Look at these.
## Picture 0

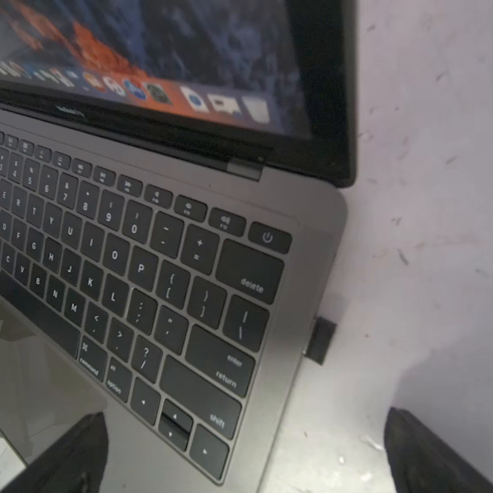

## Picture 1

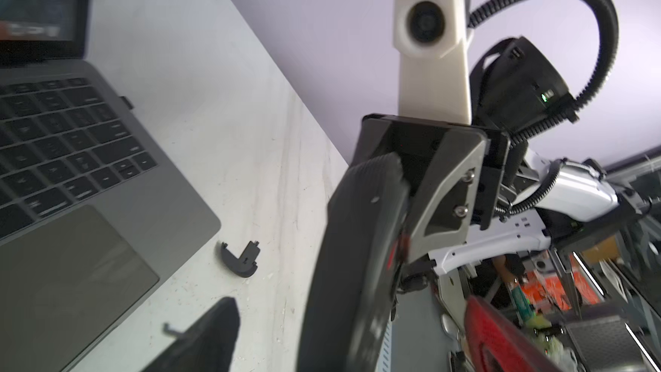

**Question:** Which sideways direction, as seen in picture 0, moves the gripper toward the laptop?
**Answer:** left

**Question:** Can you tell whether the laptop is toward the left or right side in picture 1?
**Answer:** left

